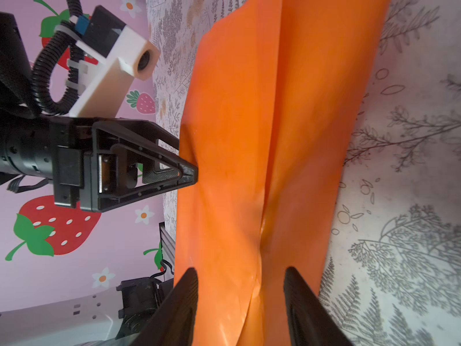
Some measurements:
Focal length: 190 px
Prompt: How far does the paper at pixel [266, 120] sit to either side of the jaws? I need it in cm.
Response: 1.3 centimeters to the right

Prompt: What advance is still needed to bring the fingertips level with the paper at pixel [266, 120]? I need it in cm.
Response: around 4.0 centimeters

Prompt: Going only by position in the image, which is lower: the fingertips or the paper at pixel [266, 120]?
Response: the fingertips

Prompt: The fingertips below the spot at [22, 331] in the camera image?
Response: no

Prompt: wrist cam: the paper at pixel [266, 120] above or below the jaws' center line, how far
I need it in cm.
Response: 6.4 centimeters up

